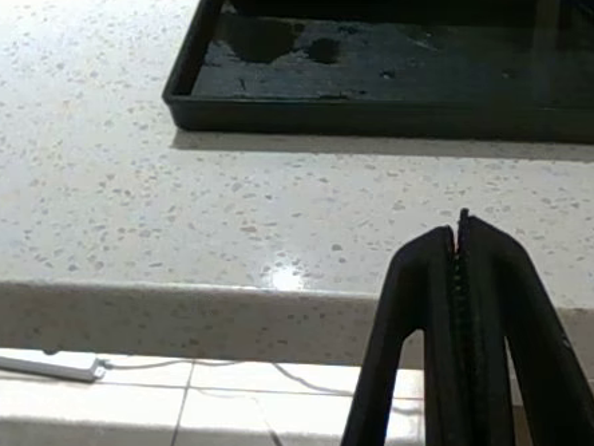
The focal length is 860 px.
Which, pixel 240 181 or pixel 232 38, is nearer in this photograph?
pixel 240 181

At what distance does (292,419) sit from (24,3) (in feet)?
2.846

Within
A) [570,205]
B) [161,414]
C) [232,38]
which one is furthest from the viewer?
[161,414]

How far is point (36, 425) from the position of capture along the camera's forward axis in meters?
1.231

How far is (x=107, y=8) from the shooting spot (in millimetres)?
440

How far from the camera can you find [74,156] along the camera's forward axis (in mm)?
358

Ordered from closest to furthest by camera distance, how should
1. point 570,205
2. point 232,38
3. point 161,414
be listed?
point 570,205 < point 232,38 < point 161,414

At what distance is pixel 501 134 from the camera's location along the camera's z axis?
0.350 m

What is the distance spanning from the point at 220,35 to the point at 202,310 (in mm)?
169

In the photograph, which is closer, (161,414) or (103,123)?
(103,123)

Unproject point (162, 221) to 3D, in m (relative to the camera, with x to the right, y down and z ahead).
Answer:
(-0.050, 0.000, 0.326)

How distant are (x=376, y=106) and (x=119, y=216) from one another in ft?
0.365

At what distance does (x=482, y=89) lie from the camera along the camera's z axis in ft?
1.259

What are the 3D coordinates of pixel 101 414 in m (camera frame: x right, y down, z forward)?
(-0.278, 0.274, 1.239)

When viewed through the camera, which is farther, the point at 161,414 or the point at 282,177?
the point at 161,414

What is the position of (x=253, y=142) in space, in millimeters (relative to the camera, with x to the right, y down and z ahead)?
(-17, -32, 356)

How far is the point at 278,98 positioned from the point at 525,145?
10.3cm

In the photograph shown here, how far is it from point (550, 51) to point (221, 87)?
6.09 inches

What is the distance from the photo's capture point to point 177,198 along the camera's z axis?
13.17 inches

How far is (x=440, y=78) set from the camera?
39.1cm

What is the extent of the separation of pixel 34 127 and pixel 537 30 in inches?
9.30

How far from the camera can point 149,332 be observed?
0.317m

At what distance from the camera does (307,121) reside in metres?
0.363
